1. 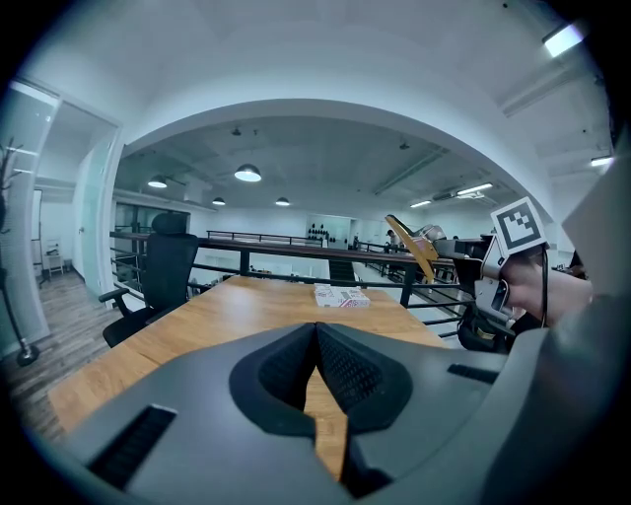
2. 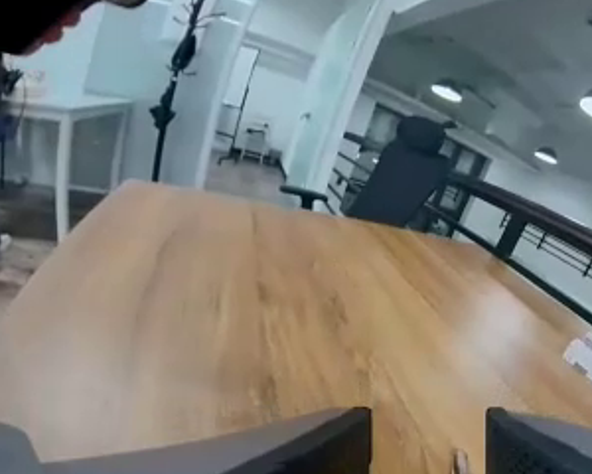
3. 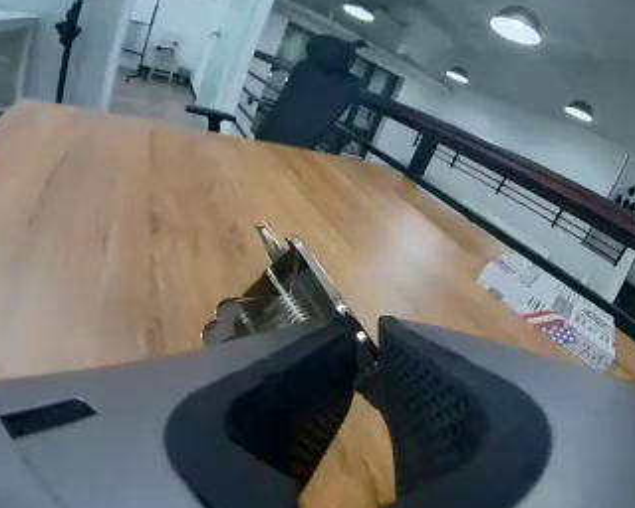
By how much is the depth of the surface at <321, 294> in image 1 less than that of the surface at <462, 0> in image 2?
37.1 inches
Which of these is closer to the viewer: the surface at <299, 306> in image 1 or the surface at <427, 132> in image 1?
the surface at <299, 306> in image 1
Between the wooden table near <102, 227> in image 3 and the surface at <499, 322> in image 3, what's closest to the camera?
the wooden table near <102, 227> in image 3
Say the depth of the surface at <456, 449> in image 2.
approx. 8.0 inches
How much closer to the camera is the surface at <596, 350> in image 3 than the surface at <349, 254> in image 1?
28.2 inches
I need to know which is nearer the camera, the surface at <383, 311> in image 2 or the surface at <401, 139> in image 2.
the surface at <383, 311> in image 2
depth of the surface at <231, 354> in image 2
approx. 11.6 inches
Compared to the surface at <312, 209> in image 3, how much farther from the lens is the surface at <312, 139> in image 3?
approx. 26.7 inches
